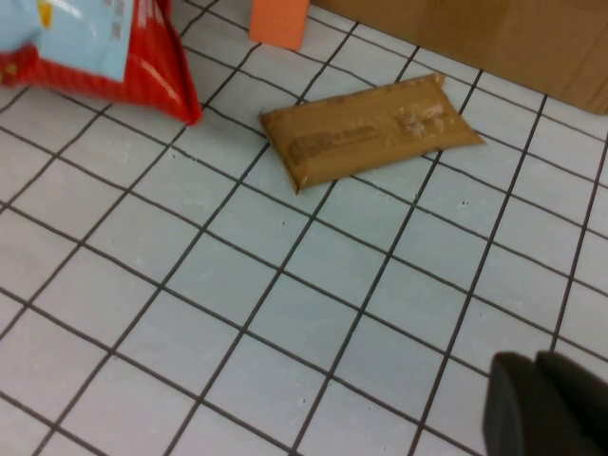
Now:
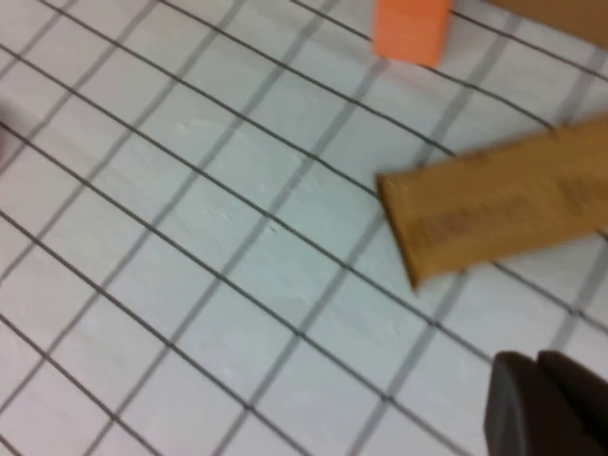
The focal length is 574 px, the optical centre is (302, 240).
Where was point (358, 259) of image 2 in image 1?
[248, 176]
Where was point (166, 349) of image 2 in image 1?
[79, 246]
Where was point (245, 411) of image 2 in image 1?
[158, 290]
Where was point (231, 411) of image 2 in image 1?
[144, 289]
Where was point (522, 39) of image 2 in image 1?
[361, 37]
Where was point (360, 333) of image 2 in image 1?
[254, 227]
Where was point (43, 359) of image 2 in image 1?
out of view
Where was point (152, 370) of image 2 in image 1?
[66, 262]
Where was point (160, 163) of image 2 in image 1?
[65, 107]
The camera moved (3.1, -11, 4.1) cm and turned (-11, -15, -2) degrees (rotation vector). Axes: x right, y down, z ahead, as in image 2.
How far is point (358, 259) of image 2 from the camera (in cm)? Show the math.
In image 1: (248, 176)
Lens distortion: small
With the camera's turn undone = (248, 176) rotated by (11, 15, 2) degrees = (405, 59)
Disparity in y = 59 − 259 = -200 px
Pixels from centre = 59 − 240 = -181 px
Depth = (focal length × move down − pixels from centre × move ahead) ÷ disparity = (574 × (-11) − (-181) × 4.1) ÷ (-200) = (-6314 − (-742.1)) ÷ (-200) = -5571.9 ÷ (-200) = 27.9 cm
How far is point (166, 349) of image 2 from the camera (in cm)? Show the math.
In image 1: (79, 246)
Lens distortion: small
With the camera's turn undone = (79, 246) rotated by (11, 15, 2) degrees = (239, 132)
Disparity in y = 132 − 349 = -217 px
Pixels from centre = 132 − 240 = -108 px
Depth = (focal length × move down − pixels from centre × move ahead) ÷ disparity = (574 × (-11) − (-108) × 4.1) ÷ (-217) = (-6314 − (-442.8)) ÷ (-217) = -5871.2 ÷ (-217) = 27.1 cm
